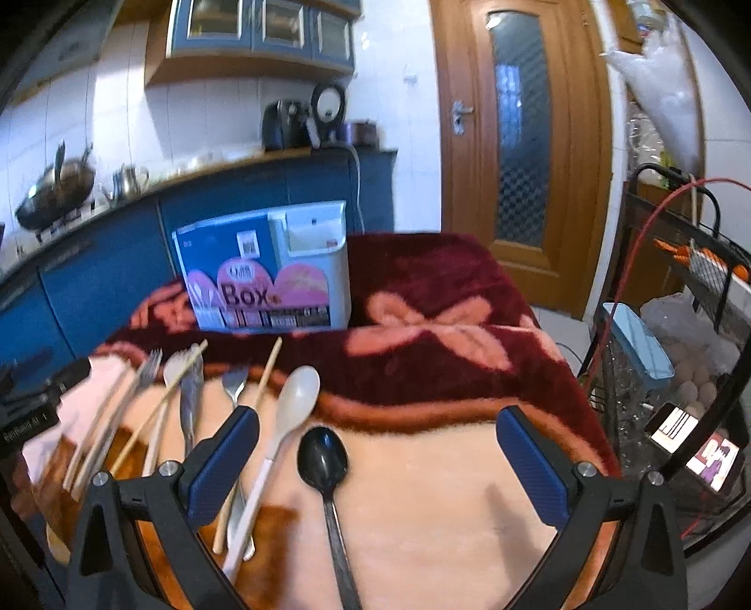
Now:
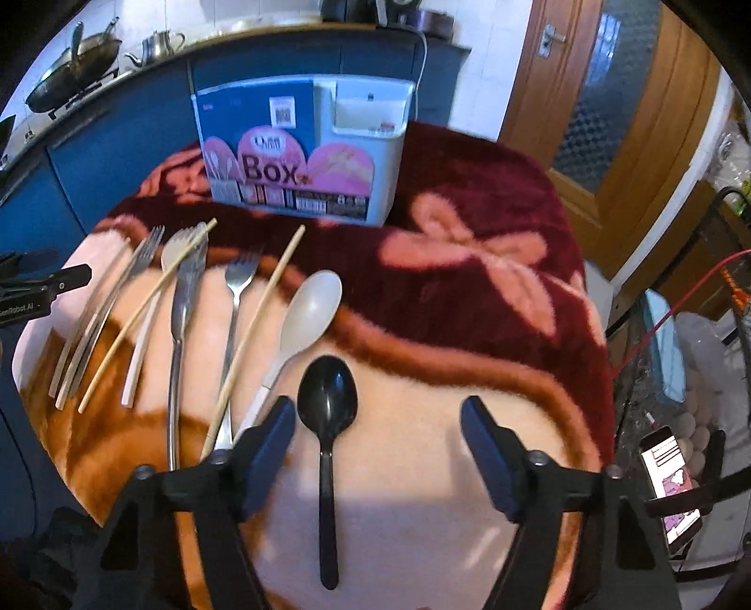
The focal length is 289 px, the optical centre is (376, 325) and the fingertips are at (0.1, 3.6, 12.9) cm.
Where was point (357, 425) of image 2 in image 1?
[351, 476]
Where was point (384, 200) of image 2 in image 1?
[342, 305]
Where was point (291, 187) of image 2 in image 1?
[264, 308]
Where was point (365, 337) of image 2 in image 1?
[346, 411]
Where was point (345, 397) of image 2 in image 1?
[336, 453]
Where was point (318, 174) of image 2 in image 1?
[284, 293]
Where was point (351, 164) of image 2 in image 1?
[309, 280]
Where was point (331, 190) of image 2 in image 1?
[298, 305]
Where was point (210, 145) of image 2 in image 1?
[193, 278]
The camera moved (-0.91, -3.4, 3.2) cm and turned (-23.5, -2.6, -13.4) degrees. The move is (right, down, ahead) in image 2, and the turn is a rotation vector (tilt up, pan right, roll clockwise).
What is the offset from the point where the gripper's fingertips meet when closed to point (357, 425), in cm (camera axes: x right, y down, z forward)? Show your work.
In image 1: (351, 476)
Lens distortion: too large to triangulate
Estimated depth ≈ 13.9 cm
Right of the camera ≈ -1.0 cm
Down from the camera ≈ 5.0 cm
From the fingertips = (right, down, depth) − fingertips = (-1.0, 5.0, 13.9) − (0.1, 3.6, 12.9) = (-1.1, 1.4, 1.0) cm
Would the fingertips close on that exact spot? maybe
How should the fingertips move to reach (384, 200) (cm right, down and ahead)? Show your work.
In image 1: (342, 305)
Lens distortion: too large to triangulate
Estimated depth ≈ 21.9 cm
Right of the camera ≈ 0.7 cm
Down from the camera ≈ -10.2 cm
From the fingertips = (right, down, depth) − fingertips = (0.7, -10.2, 21.9) − (0.1, 3.6, 12.9) = (0.6, -13.8, 9.0) cm
Would the fingertips close on that exact spot? no
